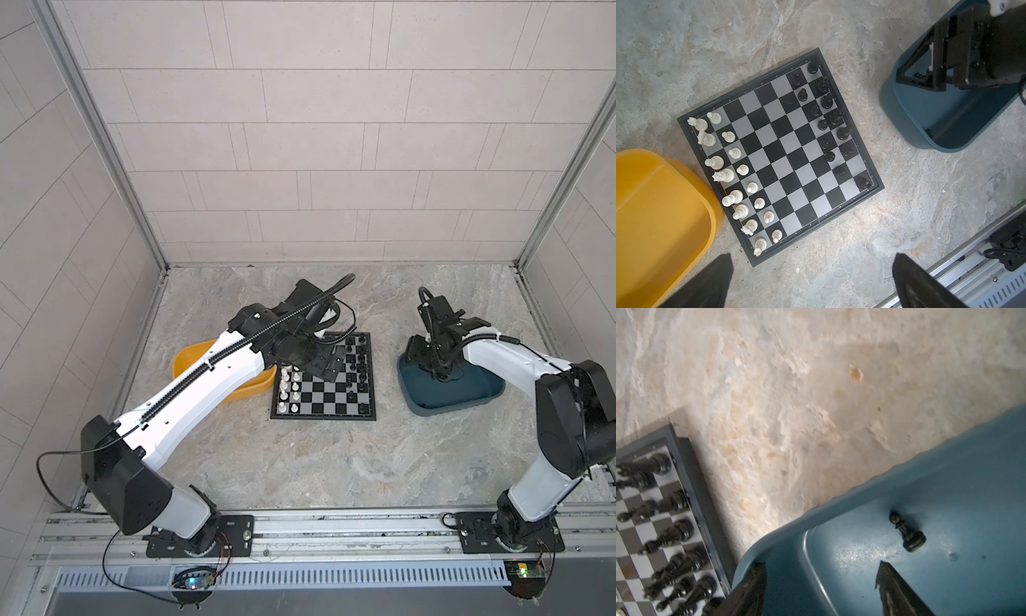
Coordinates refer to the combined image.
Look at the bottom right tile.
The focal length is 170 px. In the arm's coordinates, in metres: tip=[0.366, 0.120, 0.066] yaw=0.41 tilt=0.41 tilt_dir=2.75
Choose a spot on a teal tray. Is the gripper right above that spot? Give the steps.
Teal tray: at (983, 468)
Where the gripper would land: (835, 535)
Error right in the picture ≈ 0.089 m
Error up in the picture ≈ 0.052 m
Picture right, in the arm's axes = (cos(yaw), sin(yaw)) = (cos(0.41), sin(0.41)) = (0.917, 0.399)
Picture up, in the arm's axes = (-sin(yaw), cos(yaw)) = (-0.399, 0.917)
Move = error right * picture right + error up * picture up = 0.089 * (0.917, 0.399) + 0.052 * (-0.399, 0.917) = (0.061, 0.083) m
Target = tip + move = (0.366, 0.120) + (0.061, 0.083) = (0.427, 0.203) m
Distance to move = sqrt(0.061^2 + 0.083^2) = 0.103 m
Lined up (within 0.02 m)? 0.103 >= 0.02, so no
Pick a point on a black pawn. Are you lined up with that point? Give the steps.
Black pawn: at (908, 533)
Where the gripper would land: (835, 535)
Error right in the picture ≈ 0.051 m
Error up in the picture ≈ 0.009 m
Picture right, in the arm's axes = (cos(yaw), sin(yaw)) = (cos(0.41), sin(0.41)) = (0.917, 0.399)
Picture up, in the arm's axes = (-sin(yaw), cos(yaw)) = (-0.399, 0.917)
Move = error right * picture right + error up * picture up = 0.051 * (0.917, 0.399) + 0.009 * (-0.399, 0.917) = (0.043, 0.029) m
Target = tip + move = (0.366, 0.120) + (0.043, 0.029) = (0.409, 0.149) m
Distance to move = sqrt(0.043^2 + 0.029^2) = 0.052 m
Lined up (within 0.02 m)? 0.052 >= 0.02, so no
